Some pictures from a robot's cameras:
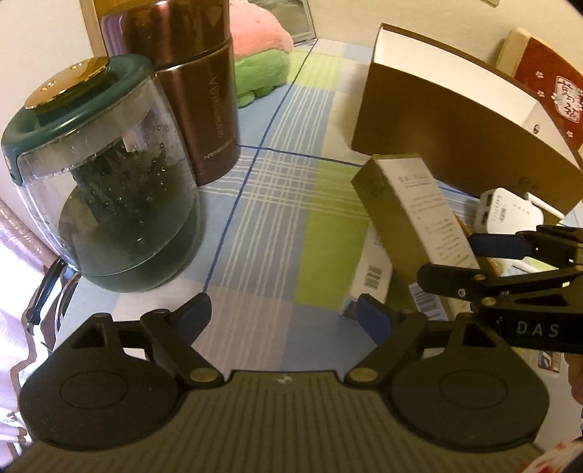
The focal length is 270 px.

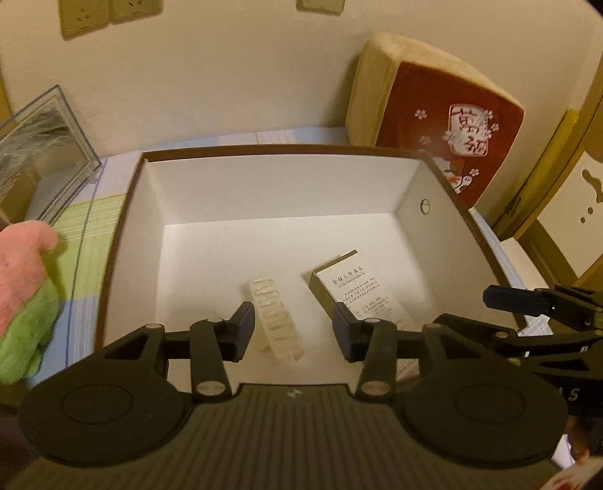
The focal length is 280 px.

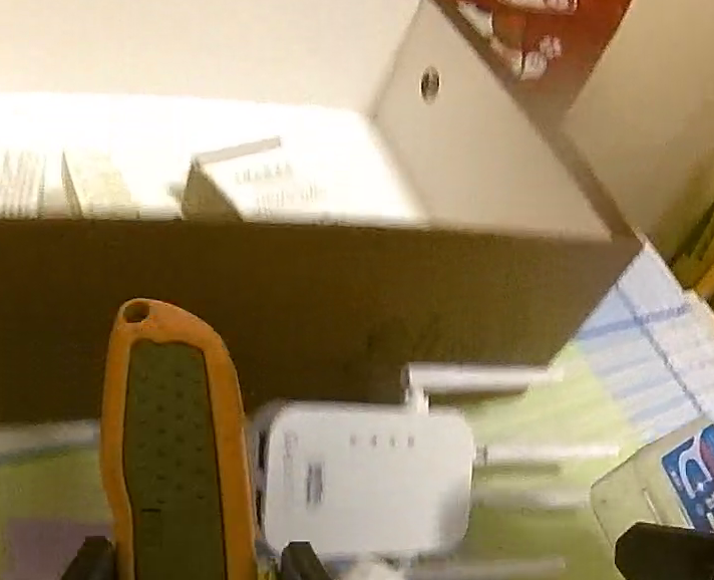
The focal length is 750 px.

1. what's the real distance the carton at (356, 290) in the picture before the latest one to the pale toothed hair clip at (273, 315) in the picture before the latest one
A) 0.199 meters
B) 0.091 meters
B
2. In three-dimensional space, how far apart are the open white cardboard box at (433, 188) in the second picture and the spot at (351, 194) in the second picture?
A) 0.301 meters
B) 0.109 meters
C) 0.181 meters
B
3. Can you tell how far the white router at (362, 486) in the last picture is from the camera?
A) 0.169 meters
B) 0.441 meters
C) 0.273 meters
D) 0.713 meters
C
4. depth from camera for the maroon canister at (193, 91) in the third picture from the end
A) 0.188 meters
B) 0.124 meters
A
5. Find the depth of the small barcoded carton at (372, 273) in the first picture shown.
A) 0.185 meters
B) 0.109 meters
A
